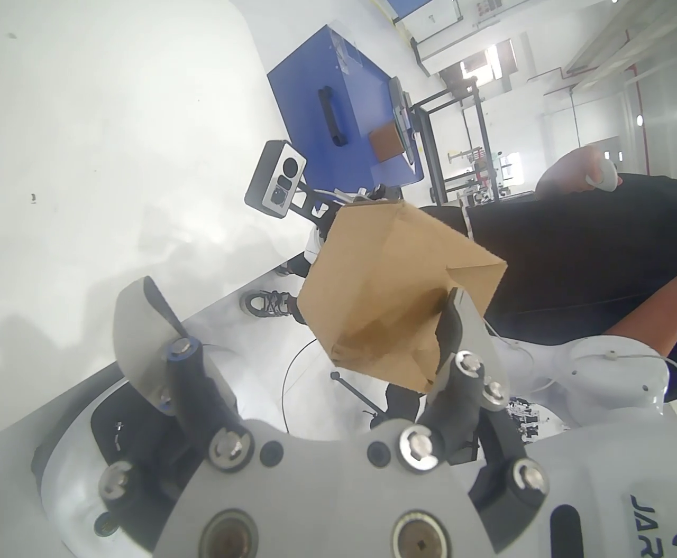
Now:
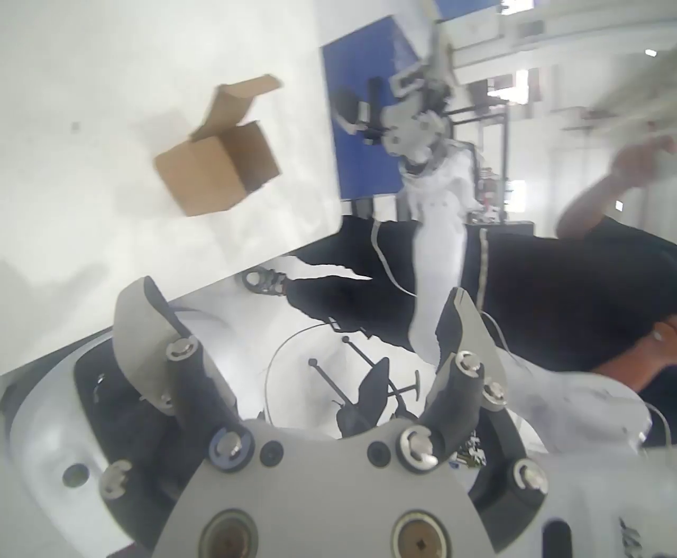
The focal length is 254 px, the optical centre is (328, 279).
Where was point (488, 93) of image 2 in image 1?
[463, 76]
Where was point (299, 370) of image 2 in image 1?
[322, 385]
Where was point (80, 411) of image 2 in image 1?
[102, 460]
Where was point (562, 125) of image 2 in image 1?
[544, 90]
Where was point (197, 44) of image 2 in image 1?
[138, 97]
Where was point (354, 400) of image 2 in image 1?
[384, 407]
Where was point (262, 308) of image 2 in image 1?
[271, 331]
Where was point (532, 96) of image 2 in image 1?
[506, 69]
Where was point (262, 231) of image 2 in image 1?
[236, 256]
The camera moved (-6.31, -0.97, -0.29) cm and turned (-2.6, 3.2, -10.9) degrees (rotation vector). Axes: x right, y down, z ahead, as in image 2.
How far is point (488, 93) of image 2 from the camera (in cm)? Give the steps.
In image 1: (463, 76)
Lens distortion: too large to triangulate
Depth ~ 525.5 cm
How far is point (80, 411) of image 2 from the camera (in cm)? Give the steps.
In image 1: (102, 460)
Lens distortion: too large to triangulate
Depth ~ 49.5 cm
